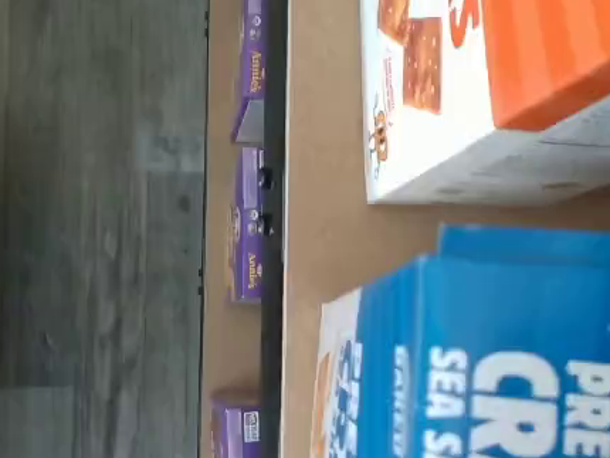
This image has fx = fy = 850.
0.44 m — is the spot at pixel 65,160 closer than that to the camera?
Nope.

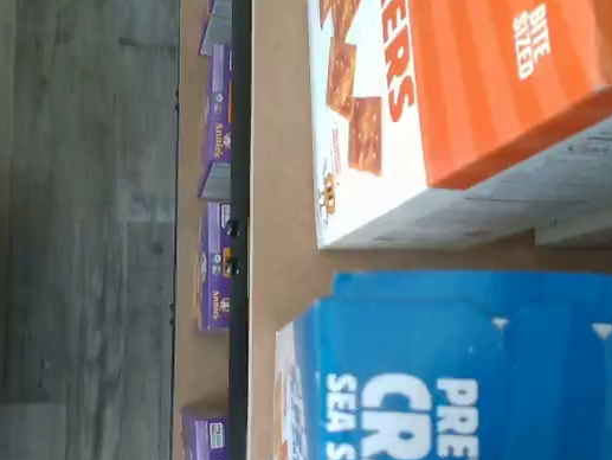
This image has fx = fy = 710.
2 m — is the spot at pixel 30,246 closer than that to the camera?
Yep.

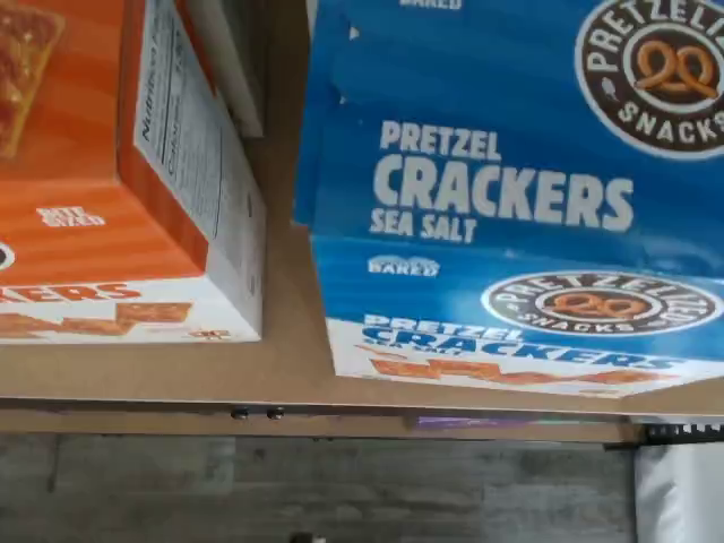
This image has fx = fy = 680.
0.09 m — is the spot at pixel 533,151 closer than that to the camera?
Nope.

